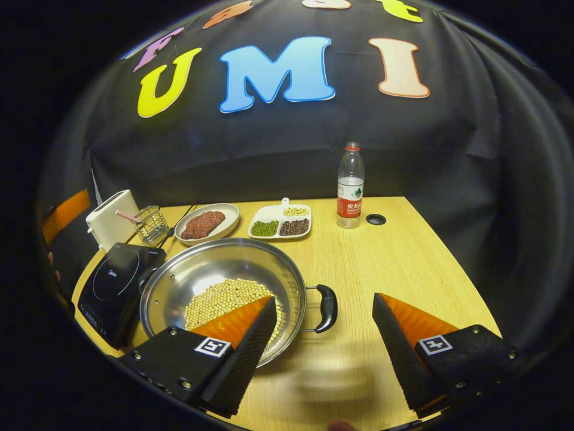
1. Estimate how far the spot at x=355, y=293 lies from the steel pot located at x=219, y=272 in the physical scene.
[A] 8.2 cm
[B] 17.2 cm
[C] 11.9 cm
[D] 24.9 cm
D
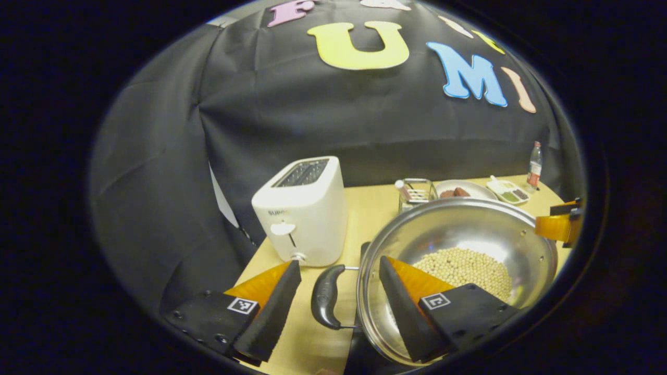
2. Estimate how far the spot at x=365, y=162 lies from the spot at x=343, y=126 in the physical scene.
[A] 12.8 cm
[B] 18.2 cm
A
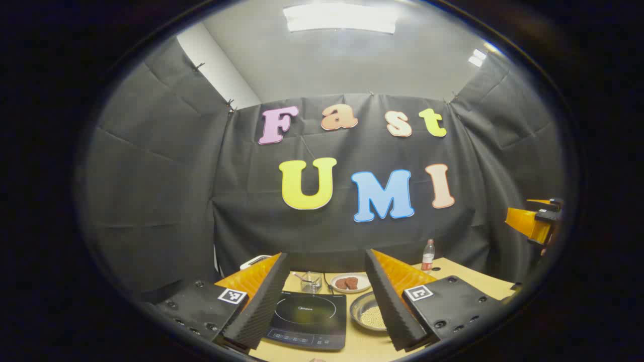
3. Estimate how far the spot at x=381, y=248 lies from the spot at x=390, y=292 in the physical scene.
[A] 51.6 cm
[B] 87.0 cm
B
